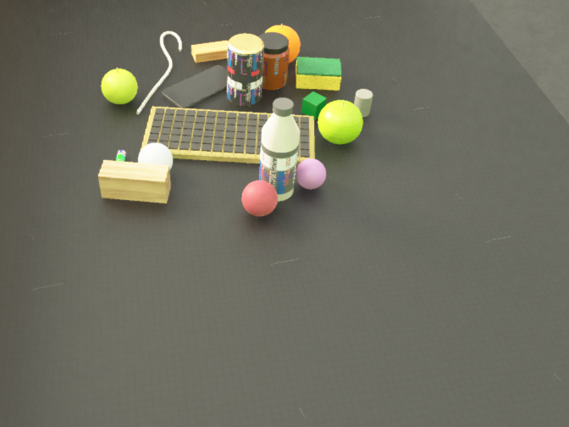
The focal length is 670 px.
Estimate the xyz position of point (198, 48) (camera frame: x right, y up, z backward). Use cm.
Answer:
(-17.6, 33.7, -135.9)

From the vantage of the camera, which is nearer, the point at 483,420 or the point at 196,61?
the point at 483,420

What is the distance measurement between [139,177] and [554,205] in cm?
68.5

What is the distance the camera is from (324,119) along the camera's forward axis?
1167 mm

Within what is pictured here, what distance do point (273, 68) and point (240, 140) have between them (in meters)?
0.18

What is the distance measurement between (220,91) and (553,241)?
25.70 inches

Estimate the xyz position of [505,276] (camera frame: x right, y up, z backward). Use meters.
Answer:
(0.331, -0.094, -1.014)

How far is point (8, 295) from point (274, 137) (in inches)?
17.57

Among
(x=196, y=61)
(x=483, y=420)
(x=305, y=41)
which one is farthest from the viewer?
(x=305, y=41)

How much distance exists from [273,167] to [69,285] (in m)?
0.35

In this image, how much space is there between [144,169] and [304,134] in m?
0.30

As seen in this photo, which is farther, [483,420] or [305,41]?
[305,41]

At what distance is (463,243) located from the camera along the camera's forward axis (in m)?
1.06

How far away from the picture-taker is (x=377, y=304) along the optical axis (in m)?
0.96

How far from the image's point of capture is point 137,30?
56.47 inches

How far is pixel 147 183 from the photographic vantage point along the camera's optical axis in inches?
40.97

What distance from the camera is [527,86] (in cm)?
137.7

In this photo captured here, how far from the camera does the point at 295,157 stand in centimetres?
104.3

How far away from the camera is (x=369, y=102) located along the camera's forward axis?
1.25 meters

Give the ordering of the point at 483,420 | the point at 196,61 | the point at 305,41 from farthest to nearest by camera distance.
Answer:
the point at 305,41
the point at 196,61
the point at 483,420

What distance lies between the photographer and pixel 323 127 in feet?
3.85

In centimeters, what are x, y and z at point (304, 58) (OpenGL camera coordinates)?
(3.9, 30.7, -132.7)
